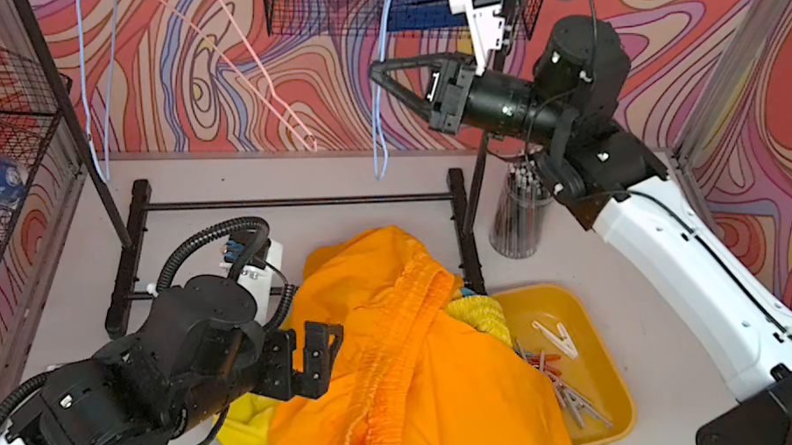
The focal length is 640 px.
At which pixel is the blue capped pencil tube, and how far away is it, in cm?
(0, 180), 76.6 cm
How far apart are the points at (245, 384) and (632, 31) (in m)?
0.882
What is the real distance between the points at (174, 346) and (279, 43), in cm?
74.1
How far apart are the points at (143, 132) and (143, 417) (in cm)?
87.0
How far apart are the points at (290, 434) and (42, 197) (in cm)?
71.3
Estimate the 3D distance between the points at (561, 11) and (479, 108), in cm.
53.6
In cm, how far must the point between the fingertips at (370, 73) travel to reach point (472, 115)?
11.2
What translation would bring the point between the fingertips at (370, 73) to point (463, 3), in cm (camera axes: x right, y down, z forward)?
8.4, -5.1, -5.5
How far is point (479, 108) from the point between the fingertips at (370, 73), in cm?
11.6
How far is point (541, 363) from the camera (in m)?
0.924
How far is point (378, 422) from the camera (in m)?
0.737
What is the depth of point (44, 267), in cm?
111.6
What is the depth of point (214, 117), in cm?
120.1
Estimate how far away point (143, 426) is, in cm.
43.9
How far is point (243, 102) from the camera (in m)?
1.176
